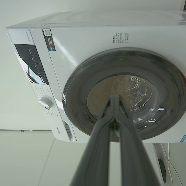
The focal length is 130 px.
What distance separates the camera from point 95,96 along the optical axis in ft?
1.775

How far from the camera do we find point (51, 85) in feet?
1.722

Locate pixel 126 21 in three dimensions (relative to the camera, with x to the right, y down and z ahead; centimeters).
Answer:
(10.6, -23.3, 39.8)

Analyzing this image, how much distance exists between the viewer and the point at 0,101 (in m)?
1.473

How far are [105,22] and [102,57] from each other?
0.398 feet

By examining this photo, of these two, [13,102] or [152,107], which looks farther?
[13,102]

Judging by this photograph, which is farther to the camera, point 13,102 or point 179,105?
point 13,102

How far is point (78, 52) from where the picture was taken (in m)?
0.417

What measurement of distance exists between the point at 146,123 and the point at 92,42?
17.31 inches

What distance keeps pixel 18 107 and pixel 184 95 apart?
1573mm

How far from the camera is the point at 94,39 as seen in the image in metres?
0.385

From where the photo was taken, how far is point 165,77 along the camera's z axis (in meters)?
0.393

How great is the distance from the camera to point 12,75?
4.067 feet

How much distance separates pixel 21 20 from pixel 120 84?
2.842ft

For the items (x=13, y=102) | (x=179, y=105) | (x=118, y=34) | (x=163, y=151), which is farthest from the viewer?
(x=13, y=102)

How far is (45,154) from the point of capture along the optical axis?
1484mm

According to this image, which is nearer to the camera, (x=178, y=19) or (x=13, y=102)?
(x=178, y=19)

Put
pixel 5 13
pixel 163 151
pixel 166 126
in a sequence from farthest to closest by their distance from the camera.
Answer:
1. pixel 163 151
2. pixel 5 13
3. pixel 166 126

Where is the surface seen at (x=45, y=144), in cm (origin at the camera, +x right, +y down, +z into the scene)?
(-55.5, 60.5, 159.3)

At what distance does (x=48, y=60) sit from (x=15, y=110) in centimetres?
131.5

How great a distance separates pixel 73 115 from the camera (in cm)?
55.1

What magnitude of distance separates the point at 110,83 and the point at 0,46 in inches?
40.76

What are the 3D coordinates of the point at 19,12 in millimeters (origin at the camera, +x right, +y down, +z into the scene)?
(-493, -546, 916)
